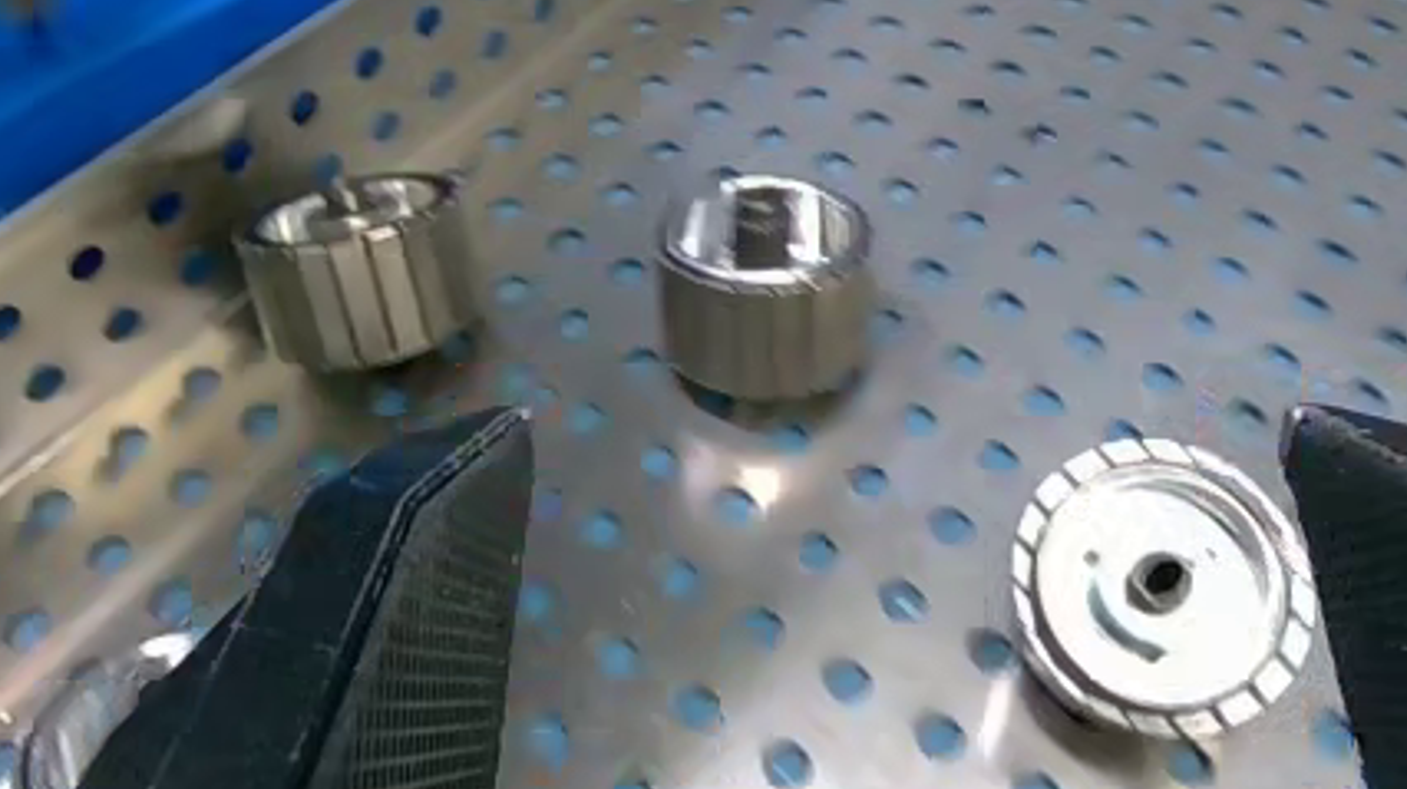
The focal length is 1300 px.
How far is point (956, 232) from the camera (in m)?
0.242
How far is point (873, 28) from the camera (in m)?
0.284
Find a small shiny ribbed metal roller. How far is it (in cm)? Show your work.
Position in the image: (767, 292)
Endpoints: (760, 175), (773, 396)
Size in the image = √((773 - 760)² + (396 - 175)²) = 221 px
Actual size ≈ 3.7 cm
Distance from the camera = focal length × actual size / size in the image = 1300 × 3.7 / 221 = 21.8 cm
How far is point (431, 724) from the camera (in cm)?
7.4
